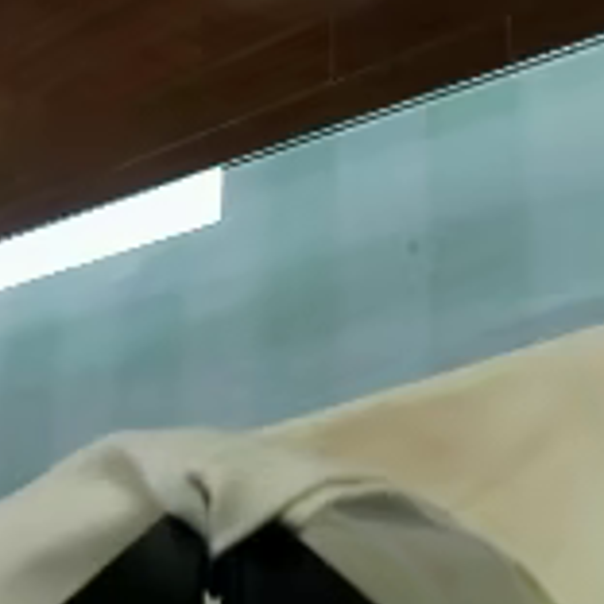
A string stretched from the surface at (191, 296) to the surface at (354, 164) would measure 10 centimetres.
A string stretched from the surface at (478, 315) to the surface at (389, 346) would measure 4 centimetres.
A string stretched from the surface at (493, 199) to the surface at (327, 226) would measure 7 centimetres.
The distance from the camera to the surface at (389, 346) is 36 centimetres.
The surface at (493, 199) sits 36 centimetres from the camera.
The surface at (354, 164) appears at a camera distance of 39 centimetres.
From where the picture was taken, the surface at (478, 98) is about 38 centimetres away.
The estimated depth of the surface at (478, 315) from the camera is 34 centimetres.
